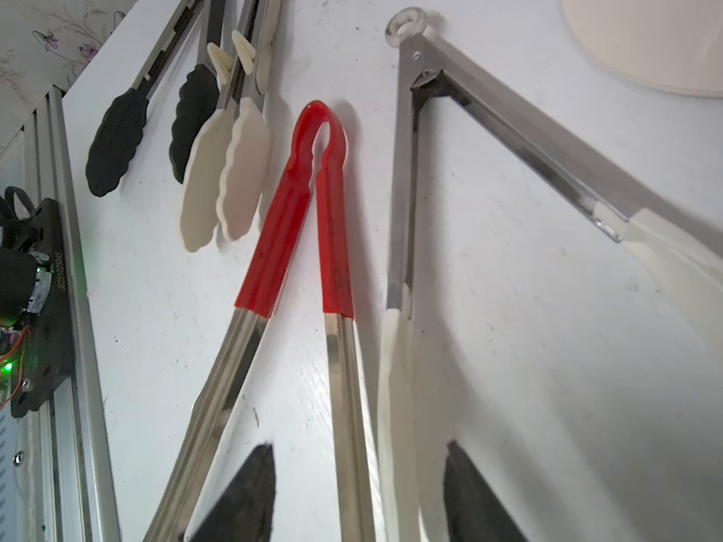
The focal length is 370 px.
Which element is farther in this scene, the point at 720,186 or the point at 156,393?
the point at 156,393

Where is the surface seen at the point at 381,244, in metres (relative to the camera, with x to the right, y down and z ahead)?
(0.010, -0.013, 0.188)

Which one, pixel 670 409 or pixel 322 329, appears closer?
pixel 670 409

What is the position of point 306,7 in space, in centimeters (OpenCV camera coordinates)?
(-4.1, -18.3, 26.7)

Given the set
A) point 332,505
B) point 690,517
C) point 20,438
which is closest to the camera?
point 690,517

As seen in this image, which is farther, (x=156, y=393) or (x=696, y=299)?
(x=156, y=393)

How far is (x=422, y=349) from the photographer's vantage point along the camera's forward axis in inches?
6.52

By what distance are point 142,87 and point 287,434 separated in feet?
1.009

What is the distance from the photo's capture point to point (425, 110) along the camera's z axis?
196mm

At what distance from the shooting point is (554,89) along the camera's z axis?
167 mm

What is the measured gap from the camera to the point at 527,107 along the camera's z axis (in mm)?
171

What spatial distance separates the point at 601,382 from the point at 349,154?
0.516ft

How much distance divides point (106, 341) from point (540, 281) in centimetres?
29.8

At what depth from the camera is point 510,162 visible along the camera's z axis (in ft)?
0.550

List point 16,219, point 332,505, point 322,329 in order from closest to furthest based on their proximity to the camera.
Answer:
1. point 332,505
2. point 322,329
3. point 16,219

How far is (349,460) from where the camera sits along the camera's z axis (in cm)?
14.9

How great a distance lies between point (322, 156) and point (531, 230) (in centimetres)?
11.1

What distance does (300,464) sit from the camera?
7.05 inches

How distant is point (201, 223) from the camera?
9.04 inches

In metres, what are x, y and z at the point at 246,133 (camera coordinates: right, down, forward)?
(-0.068, -0.076, 0.215)

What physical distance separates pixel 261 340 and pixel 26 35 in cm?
52.8

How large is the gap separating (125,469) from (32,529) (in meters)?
0.101

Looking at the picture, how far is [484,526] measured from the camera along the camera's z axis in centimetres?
6.9
